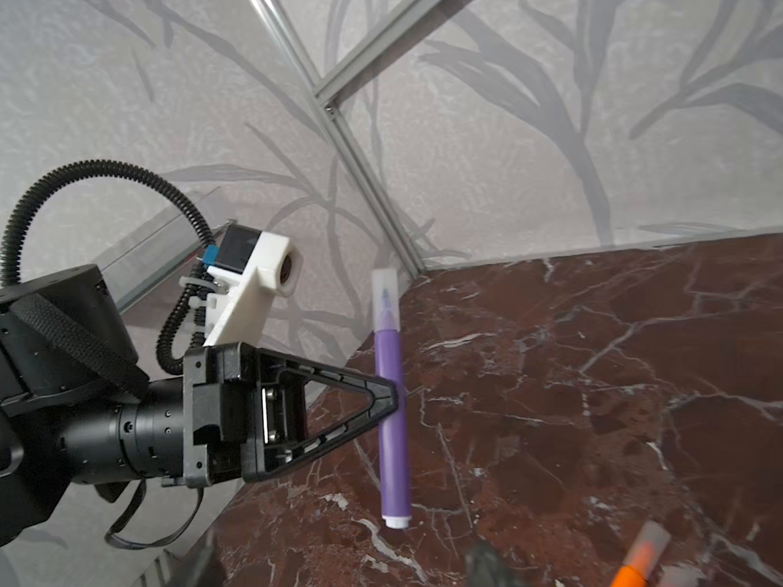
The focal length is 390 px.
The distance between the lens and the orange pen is 0.268 metres.
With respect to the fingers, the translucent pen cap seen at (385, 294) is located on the right.
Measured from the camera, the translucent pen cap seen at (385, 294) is 0.230 metres away.
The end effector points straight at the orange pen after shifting 0.205 metres right and 0.176 metres down.
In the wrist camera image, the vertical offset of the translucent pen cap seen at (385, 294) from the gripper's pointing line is 0.005 metres up.
